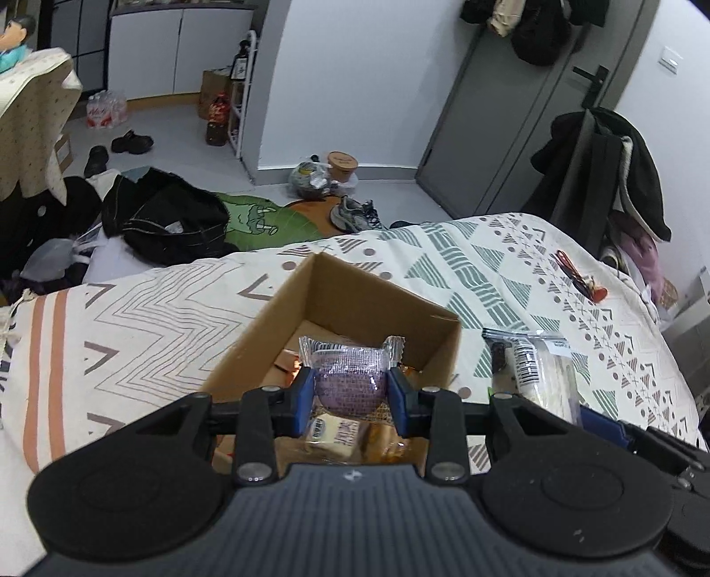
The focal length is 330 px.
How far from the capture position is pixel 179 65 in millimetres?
1605

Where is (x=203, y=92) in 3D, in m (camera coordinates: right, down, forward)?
(-0.905, -1.236, 1.584)

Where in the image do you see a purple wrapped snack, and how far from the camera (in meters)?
(349, 377), 0.145 meters

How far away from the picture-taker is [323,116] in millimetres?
1256

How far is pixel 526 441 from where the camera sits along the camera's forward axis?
64 millimetres

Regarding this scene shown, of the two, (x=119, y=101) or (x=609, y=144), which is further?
(x=119, y=101)

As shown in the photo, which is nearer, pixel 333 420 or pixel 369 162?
pixel 333 420

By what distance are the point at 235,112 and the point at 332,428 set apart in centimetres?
157.7

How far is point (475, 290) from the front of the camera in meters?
0.49

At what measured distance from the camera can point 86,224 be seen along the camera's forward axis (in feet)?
2.75

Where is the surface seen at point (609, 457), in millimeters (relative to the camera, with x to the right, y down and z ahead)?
(59, 37, 51)

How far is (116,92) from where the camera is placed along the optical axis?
4.438 ft

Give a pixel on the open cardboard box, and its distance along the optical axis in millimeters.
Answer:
(355, 306), 333 millimeters

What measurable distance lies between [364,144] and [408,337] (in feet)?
4.50

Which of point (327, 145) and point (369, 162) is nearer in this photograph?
point (327, 145)

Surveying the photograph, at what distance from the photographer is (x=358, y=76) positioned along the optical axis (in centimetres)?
116.4

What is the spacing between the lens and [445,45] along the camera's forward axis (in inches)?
46.18

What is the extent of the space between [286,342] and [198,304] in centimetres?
10.7

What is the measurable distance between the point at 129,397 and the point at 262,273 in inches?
8.39
